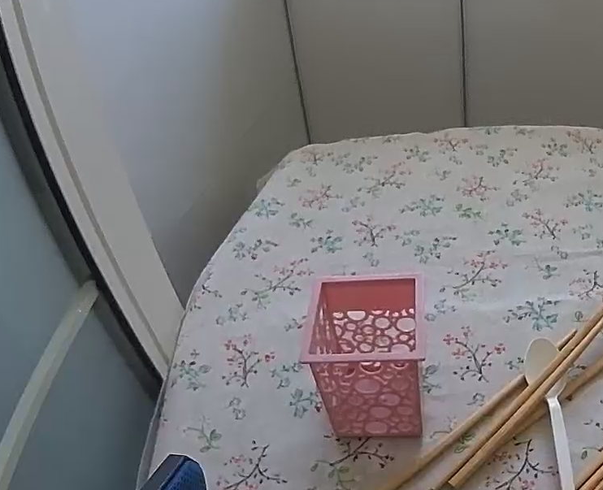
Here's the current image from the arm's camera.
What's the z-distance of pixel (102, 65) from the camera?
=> 21.7in
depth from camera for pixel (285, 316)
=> 19.2in
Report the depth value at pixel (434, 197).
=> 24.0in
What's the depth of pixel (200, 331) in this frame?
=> 18.7in
